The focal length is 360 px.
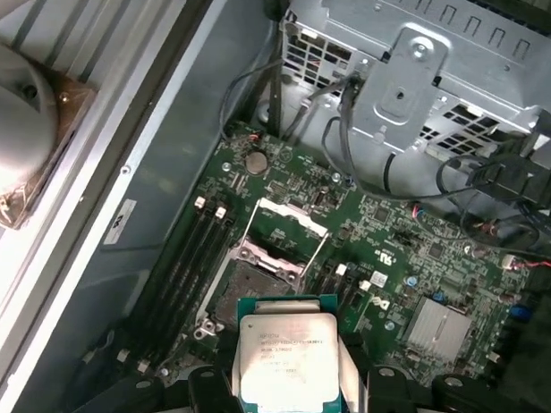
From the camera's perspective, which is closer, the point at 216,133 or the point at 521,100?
the point at 521,100

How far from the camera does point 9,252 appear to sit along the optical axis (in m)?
0.345

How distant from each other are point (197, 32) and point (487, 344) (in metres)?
0.339

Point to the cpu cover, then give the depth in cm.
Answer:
[289,230], 32.2 cm

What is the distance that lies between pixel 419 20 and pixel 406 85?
49 mm

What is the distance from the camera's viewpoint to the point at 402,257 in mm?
320

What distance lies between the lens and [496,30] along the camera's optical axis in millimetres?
251

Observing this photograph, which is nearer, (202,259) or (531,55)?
(531,55)

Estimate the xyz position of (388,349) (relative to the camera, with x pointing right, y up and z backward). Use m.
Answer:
(0.100, -0.126, -0.314)

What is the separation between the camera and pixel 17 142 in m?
0.305

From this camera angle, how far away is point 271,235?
321 mm

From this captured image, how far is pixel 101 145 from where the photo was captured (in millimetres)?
352

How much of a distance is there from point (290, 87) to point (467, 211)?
8.06 inches

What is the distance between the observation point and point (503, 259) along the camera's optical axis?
0.320m

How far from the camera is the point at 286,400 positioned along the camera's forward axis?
0.153m

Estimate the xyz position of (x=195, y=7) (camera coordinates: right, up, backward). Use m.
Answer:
(-0.041, 0.103, -0.182)

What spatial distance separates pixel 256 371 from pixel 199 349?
0.587 feet

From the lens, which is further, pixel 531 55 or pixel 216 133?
pixel 216 133
